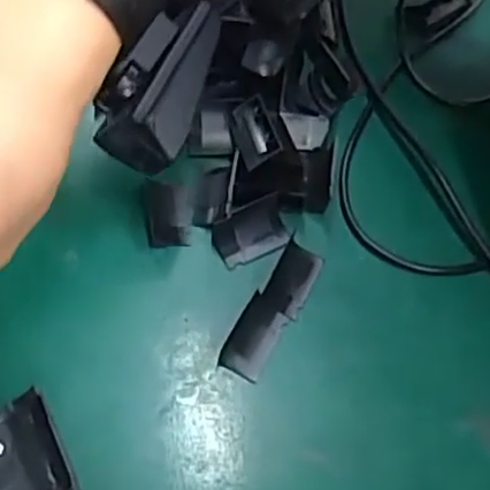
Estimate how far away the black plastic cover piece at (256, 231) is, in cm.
33.0
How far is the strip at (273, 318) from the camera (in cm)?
32.1
